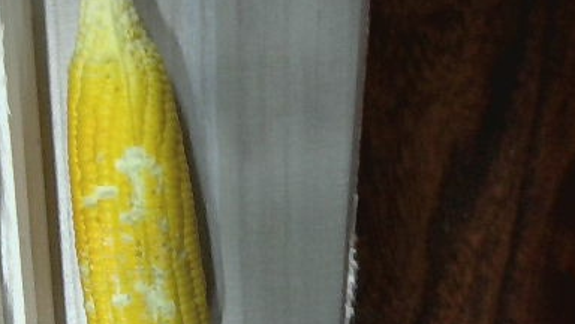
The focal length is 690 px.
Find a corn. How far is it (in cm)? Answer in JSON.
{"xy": [140, 242], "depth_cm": 25.1}
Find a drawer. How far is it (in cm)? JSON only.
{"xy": [273, 90], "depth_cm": 28.8}
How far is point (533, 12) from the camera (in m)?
0.18
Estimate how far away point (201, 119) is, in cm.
28.9
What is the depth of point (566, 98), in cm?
18.4
